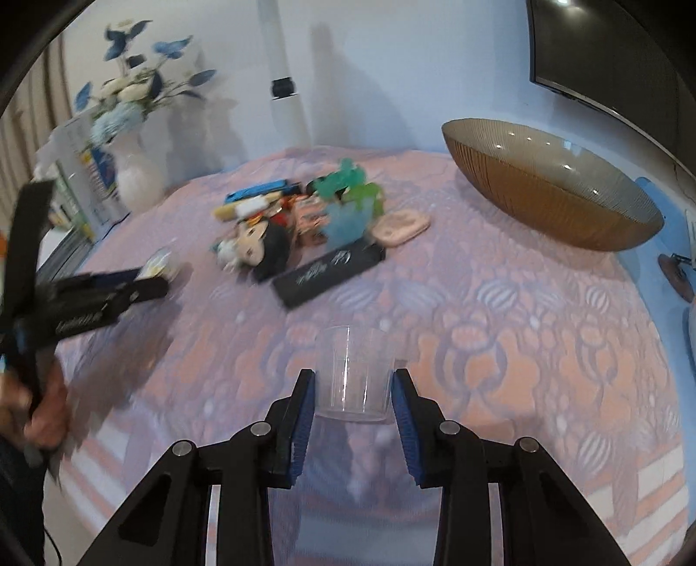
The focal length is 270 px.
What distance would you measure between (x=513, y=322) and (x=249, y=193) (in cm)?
29.6

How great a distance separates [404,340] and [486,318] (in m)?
0.054

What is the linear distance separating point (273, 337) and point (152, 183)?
0.404 meters

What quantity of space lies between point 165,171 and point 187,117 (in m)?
0.156

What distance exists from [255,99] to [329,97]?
5.30 inches

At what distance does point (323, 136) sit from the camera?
0.401 meters

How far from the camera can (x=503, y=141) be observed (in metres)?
0.258

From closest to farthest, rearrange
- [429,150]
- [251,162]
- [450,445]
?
[450,445] → [251,162] → [429,150]

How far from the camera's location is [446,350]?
14.1 cm

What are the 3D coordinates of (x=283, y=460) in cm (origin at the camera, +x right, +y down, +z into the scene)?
(-1.9, 4.3, 6.5)

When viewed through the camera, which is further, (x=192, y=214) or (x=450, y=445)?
(x=192, y=214)

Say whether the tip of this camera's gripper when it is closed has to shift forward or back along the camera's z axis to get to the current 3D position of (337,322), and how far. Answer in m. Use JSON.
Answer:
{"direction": "forward", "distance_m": 0.034}

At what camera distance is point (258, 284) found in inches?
7.59

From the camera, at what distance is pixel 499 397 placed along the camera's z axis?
11.8 cm

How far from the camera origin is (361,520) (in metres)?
0.090

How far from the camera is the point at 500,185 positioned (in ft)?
0.543

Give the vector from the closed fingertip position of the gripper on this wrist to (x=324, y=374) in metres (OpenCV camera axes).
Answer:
(-0.014, -0.003, 0.001)

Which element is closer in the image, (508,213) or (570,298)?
(570,298)

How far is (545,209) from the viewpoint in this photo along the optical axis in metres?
0.145

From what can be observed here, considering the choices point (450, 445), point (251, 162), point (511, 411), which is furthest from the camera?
point (251, 162)

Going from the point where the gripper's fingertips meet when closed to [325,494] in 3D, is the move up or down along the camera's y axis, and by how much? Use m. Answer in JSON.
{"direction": "down", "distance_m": 0.047}

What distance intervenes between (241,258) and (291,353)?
8.7 cm

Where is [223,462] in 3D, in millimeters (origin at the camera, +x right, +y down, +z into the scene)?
(-37, 46, 63)

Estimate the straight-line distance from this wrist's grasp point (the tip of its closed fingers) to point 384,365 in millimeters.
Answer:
18

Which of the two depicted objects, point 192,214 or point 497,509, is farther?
point 192,214

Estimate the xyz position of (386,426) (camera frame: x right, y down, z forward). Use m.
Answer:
(0.017, 0.056, 0.119)

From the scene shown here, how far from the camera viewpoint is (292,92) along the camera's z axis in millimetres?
288
